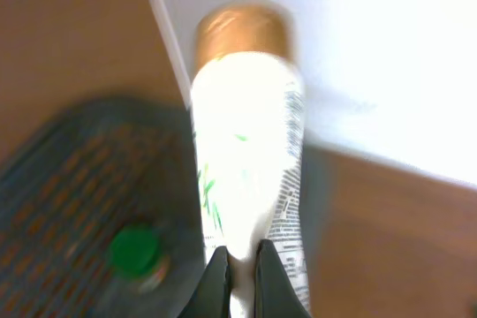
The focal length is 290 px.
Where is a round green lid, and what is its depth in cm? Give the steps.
Location: (135, 248)
Opposite edges: (135, 226), (135, 277)
Size in the image = 277 − 226 = 51 px
True size ≈ 6.8 cm
Distance = focal length × true size ÷ size in the image = 290 × 6.8 ÷ 51 = 38.7 cm
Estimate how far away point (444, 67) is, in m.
0.426
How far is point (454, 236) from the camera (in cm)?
49.1
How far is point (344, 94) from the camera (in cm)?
53.2
